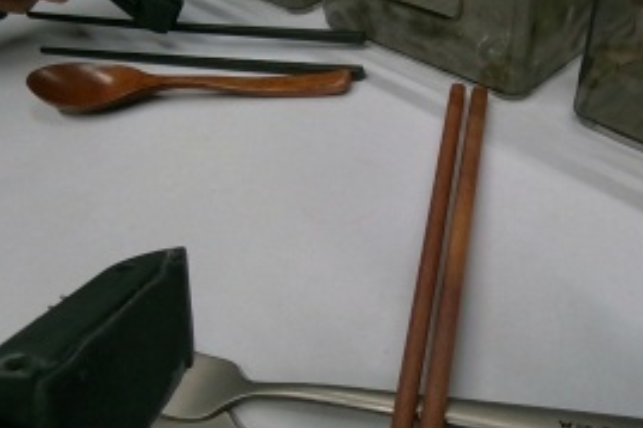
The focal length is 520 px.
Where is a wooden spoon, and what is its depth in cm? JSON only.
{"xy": [82, 89], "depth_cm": 28.4}
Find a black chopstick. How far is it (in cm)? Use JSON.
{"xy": [338, 37], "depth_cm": 30.2}
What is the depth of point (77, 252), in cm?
21.5
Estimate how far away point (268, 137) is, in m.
0.25
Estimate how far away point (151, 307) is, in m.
0.07
